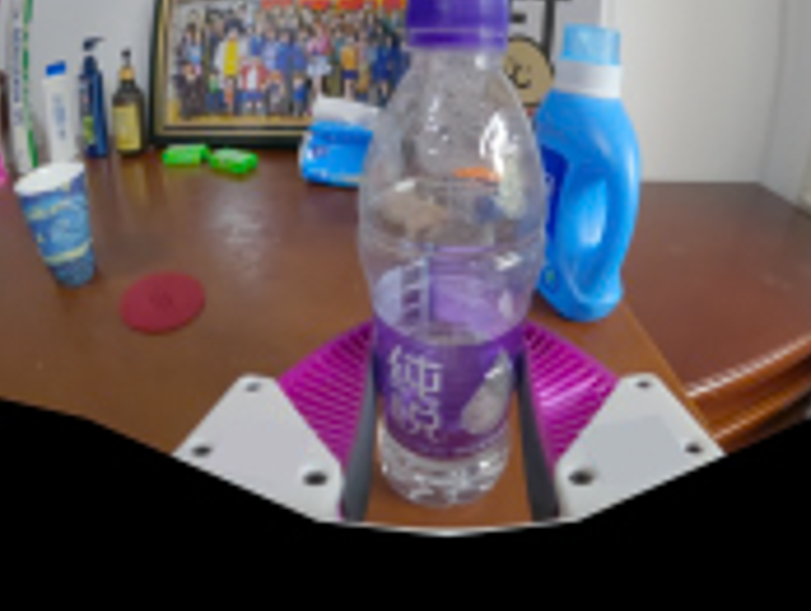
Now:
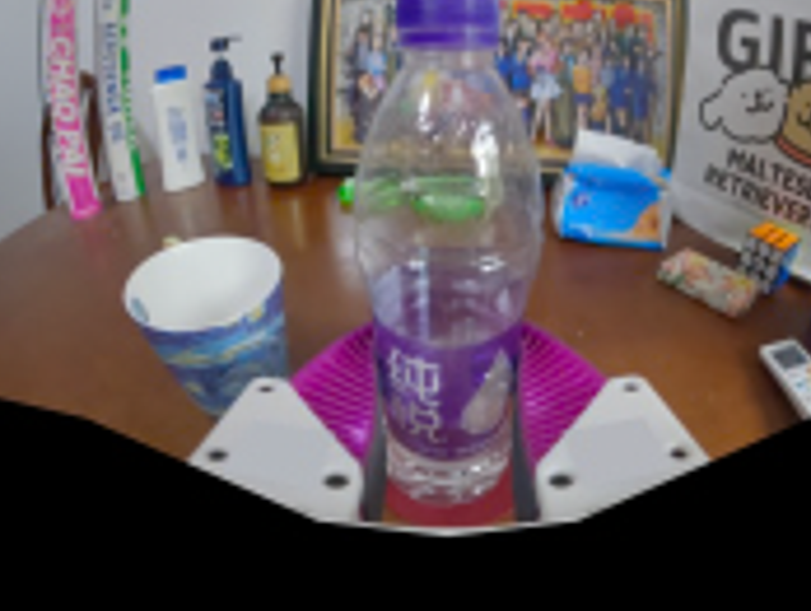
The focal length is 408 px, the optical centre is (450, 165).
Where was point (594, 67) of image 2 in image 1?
[360, 48]
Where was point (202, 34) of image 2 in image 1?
[77, 36]
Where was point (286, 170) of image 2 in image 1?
[130, 142]
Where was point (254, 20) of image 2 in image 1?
[117, 22]
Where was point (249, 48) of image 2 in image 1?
[108, 46]
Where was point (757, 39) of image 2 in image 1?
hidden
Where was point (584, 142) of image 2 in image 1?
[321, 105]
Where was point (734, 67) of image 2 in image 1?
hidden
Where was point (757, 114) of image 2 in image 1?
hidden
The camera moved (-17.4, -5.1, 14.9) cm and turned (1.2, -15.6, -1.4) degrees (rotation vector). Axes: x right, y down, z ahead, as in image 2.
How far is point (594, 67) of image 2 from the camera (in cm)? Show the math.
Match in image 1: (360, 48)
Lens distortion: too large to triangulate
Depth by eye: about 57.0 cm
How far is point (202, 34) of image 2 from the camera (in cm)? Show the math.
Match in image 1: (77, 36)
Lens distortion: too large to triangulate
Depth by eye: about 69.4 cm
